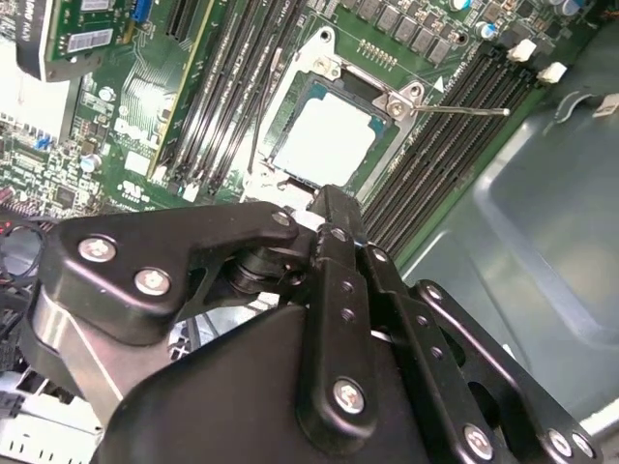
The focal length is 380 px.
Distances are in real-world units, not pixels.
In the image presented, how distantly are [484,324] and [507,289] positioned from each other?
0.065 feet

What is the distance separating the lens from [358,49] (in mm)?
200

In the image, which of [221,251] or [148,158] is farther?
[148,158]

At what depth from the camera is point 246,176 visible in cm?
23.8

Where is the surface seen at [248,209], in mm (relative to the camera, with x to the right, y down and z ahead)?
(-17, -6, 109)

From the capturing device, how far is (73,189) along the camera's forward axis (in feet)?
0.808

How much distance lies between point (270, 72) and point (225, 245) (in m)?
0.143

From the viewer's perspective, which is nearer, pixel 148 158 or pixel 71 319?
pixel 71 319

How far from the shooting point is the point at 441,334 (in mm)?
93

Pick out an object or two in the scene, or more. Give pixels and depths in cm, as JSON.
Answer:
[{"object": "motherboard", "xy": [146, 97], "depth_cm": 21.5}, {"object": "dark socket", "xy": [297, 115], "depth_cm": 21.1}]

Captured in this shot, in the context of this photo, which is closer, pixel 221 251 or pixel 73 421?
pixel 221 251

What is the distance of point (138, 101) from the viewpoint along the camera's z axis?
0.216 metres

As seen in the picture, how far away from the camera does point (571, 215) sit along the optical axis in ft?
0.547

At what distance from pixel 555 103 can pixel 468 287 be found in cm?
10.8

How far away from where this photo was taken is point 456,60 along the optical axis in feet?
0.662

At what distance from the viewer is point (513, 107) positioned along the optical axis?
0.695 ft

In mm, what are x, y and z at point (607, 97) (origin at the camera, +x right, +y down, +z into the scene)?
(137, -61, 172)

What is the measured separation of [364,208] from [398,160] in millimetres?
37
